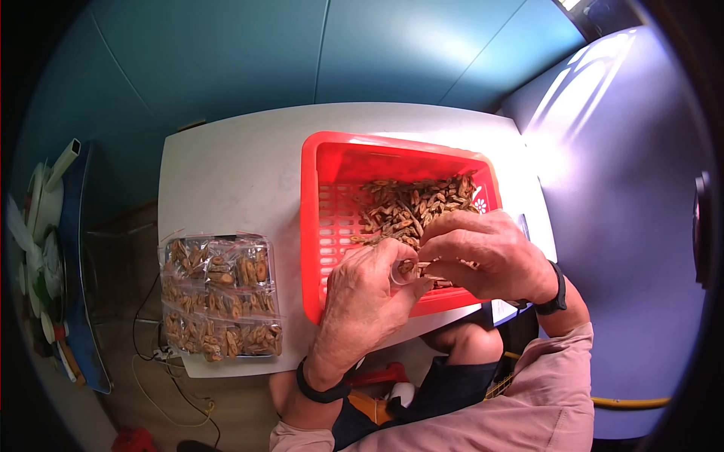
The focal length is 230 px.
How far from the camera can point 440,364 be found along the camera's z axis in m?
0.451

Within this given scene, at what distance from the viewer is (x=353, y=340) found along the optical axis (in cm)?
17.7

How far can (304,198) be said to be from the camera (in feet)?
0.814

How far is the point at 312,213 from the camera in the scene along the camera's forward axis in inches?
9.71

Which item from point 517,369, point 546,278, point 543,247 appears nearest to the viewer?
point 546,278

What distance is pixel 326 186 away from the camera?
0.391 metres

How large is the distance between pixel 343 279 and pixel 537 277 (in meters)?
0.182

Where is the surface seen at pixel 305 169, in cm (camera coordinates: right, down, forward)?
(-6.0, -6.9, 25.1)

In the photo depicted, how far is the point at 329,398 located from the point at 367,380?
24.04 inches

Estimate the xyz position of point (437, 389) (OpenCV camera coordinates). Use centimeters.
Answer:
(18.7, 37.6, 42.8)

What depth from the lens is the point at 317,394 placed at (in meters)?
0.196

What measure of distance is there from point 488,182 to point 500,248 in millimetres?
220

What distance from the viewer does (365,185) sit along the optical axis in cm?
38.3

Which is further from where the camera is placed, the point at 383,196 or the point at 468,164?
the point at 383,196

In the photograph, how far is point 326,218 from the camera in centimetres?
38.2

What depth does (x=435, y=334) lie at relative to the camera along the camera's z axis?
52.7cm

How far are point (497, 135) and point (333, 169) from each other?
0.502 metres

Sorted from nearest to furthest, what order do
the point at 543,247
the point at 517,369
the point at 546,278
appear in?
1. the point at 546,278
2. the point at 517,369
3. the point at 543,247

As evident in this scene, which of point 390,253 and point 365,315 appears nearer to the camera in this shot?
point 365,315

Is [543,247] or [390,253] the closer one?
[390,253]

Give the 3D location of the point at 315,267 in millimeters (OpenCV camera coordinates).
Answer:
(-44, 39, 236)

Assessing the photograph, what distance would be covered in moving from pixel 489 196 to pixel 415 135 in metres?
0.221

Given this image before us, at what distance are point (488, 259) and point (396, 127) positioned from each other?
37.5cm
